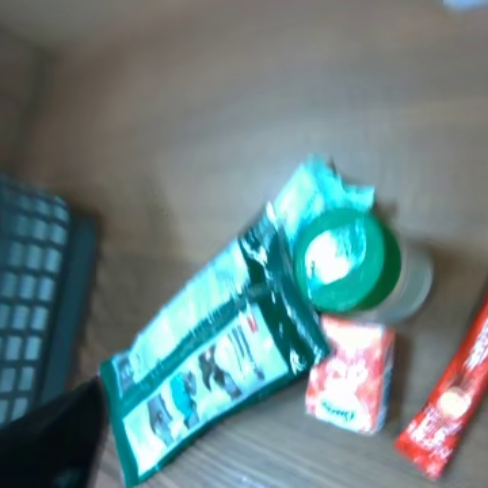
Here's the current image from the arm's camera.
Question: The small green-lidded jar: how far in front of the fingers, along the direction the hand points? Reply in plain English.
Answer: 0.150 m in the pointing direction.

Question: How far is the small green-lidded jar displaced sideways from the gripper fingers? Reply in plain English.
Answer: Just about 0.030 m right.

